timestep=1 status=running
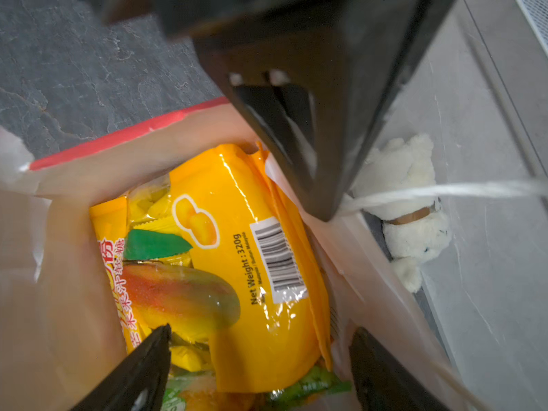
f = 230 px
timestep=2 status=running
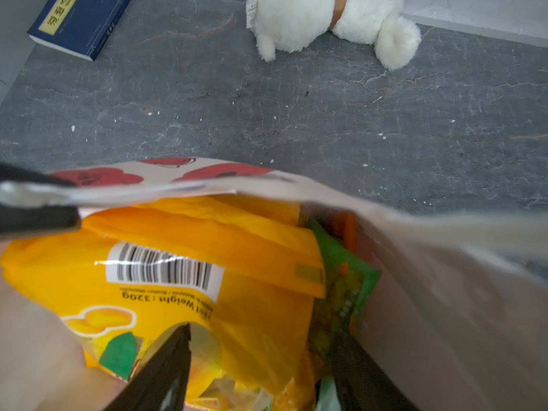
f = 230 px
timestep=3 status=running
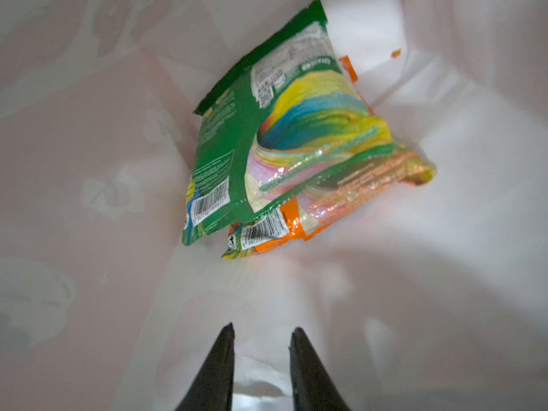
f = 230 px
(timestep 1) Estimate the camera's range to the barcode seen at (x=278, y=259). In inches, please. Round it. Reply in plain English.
The barcode seen at (x=278, y=259) sits about 5 inches away.
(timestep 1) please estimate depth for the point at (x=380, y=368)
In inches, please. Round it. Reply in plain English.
Its depth is about 3 inches.
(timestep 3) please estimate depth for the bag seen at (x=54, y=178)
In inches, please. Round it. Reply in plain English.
The camera is 5 inches from the bag seen at (x=54, y=178).
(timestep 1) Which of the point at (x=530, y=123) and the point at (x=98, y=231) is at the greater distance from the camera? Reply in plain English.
The point at (x=530, y=123) is the more distant one.
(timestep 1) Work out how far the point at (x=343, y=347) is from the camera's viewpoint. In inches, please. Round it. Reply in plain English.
6 inches or so.
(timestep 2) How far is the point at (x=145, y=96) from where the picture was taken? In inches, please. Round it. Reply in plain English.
It's about 15 inches away.
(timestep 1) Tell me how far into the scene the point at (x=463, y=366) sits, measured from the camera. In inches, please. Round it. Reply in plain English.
Looks like 20 inches.
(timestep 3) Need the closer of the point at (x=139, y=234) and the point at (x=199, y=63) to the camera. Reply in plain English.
the point at (x=139, y=234)
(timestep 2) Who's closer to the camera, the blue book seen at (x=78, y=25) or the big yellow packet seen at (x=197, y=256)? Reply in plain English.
The big yellow packet, by the look of it.
